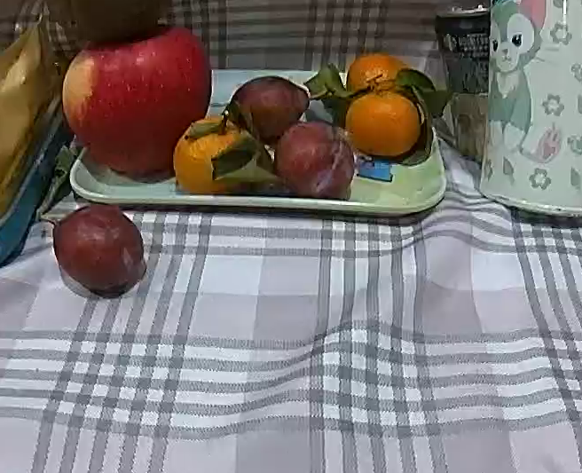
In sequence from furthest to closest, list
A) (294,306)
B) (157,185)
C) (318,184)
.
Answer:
(157,185)
(318,184)
(294,306)

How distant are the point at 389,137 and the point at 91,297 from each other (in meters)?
0.169

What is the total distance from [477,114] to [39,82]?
0.234 metres

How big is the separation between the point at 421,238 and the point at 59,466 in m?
0.178

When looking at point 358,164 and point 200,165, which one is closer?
point 200,165

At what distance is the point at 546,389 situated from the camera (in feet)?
0.766

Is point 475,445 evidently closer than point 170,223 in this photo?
Yes

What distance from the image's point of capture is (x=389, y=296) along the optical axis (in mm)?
261

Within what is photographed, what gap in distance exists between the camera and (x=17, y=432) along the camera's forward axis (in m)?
0.218

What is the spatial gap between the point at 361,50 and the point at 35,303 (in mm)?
249

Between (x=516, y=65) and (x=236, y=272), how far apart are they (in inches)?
6.45

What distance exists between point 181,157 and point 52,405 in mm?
133

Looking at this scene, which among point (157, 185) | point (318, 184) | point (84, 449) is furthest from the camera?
point (157, 185)

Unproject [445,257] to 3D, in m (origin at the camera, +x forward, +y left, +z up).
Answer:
(0.283, -0.067, -0.008)

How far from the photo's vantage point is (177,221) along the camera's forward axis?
305mm

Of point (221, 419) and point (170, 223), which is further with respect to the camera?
point (170, 223)

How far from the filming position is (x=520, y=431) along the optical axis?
0.717 feet

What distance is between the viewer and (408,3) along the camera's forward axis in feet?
1.248

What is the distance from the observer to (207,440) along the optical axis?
21.8cm

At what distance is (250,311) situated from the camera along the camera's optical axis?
0.268 meters

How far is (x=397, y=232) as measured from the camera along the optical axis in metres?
0.305

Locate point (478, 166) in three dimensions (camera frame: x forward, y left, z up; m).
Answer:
(0.345, -0.100, 0.040)

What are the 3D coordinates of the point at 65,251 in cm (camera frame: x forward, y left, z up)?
(26.7, 9.4, -0.4)
